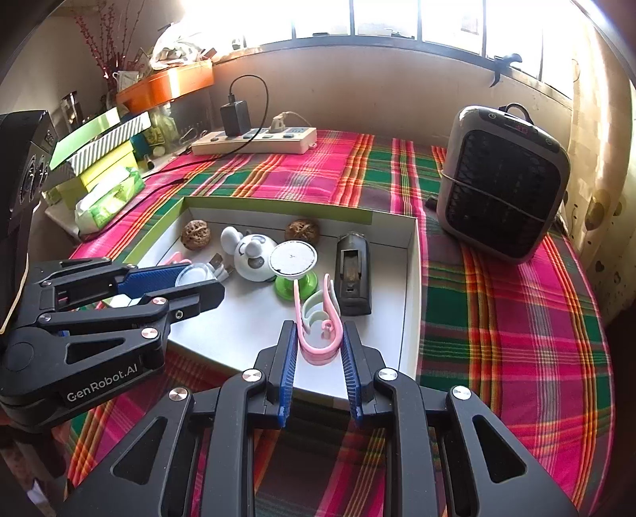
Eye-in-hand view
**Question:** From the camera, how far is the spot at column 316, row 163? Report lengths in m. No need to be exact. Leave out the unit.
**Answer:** 0.34

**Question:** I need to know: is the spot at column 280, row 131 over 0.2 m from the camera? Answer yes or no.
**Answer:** yes

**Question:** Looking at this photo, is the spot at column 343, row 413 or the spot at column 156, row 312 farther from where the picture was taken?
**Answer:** spot at column 343, row 413

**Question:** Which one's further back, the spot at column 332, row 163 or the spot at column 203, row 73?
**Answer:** spot at column 203, row 73

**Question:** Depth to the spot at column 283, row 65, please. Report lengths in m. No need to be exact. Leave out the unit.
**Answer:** 0.42

